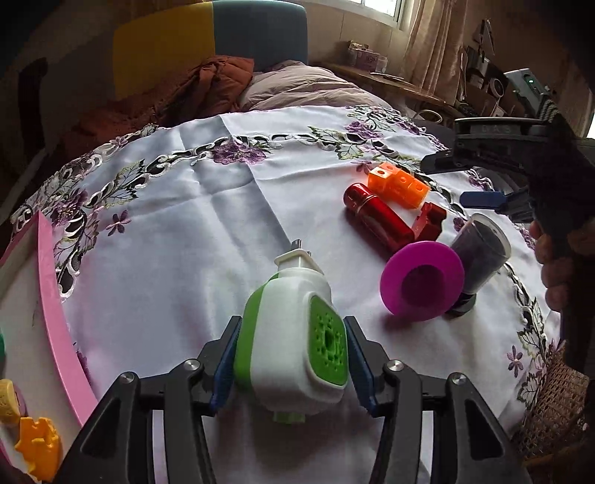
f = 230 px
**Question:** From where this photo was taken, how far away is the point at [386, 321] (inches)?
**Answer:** The camera is 5.5 inches from the point at [386, 321].

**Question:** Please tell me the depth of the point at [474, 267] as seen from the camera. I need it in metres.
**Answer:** 0.117 metres.

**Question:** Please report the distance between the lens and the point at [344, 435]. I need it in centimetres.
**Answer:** Roughly 9.4 centimetres from the viewpoint.

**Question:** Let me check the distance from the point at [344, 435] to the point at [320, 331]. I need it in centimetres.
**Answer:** About 6.8 centimetres.

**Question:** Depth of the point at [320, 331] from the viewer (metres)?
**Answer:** The camera is 0.089 metres from the point at [320, 331].

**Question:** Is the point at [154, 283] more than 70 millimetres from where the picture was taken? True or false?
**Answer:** True

